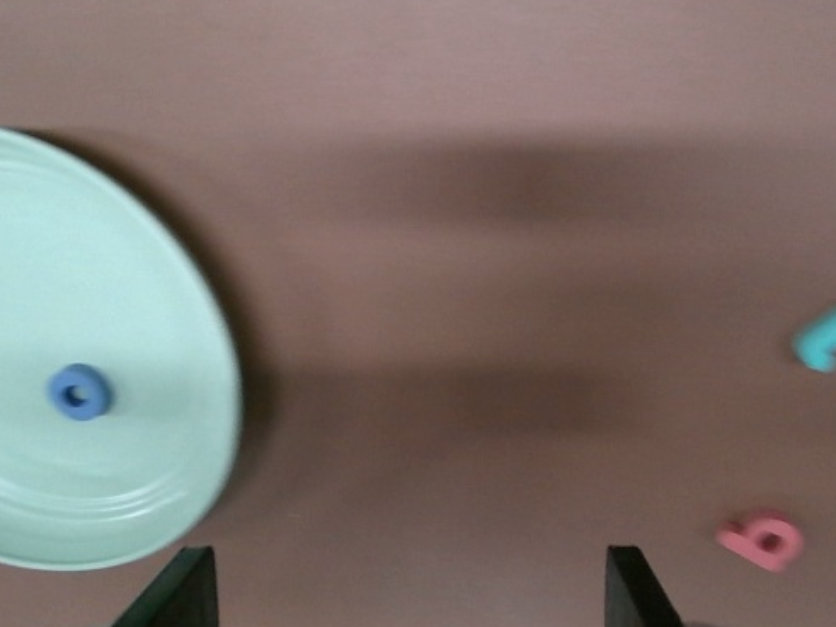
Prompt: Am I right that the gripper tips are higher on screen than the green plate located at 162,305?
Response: no

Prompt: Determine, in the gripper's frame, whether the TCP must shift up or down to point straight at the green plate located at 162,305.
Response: up

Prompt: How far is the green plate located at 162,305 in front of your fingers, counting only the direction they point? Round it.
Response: ~11 cm

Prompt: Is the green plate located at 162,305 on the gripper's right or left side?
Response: left

